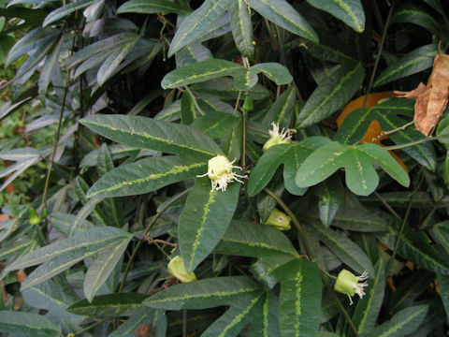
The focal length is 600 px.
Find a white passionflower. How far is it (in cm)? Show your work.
Pixel: (222, 172)
Opposite edges: (208, 168), (242, 182)
Size in pixels = sqrt((242 - 208)^2 + (182 - 168)^2) = 37 px
Actual size: about 2.4 cm
Depth = focal length * actual size / size in pixels = 600 * 2.4 / 37 = 38.9 cm
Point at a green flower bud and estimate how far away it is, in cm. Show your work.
Pixel: (351, 284)
Opposite edges: (335, 283), (366, 285)
Size in pixels = sqrt((366 - 335)^2 + (285 - 283)^2) = 31 px
Actual size: about 2.1 cm
Depth = focal length * actual size / size in pixels = 600 * 2.1 / 31 = 40.6 cm
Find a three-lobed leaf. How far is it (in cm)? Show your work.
Pixel: (352, 166)
Opposite edges: (300, 166), (403, 168)
Size in pixels = sqrt((403 - 300)^2 + (168 - 166)^2) = 103 px
Actual size: about 6.4 cm
Depth = focal length * actual size / size in pixels = 600 * 6.4 / 103 = 37.3 cm
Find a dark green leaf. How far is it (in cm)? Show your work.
Pixel: (152, 134)
Opposite edges: (79, 121), (222, 153)
Size in pixels = sqrt((222 - 79)^2 + (153 - 121)^2) = 147 px
Actual size: about 9.4 cm
Depth = focal length * actual size / size in pixels = 600 * 9.4 / 147 = 38.4 cm
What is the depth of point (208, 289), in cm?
41.7
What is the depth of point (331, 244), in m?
0.446
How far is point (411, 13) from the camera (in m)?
0.482
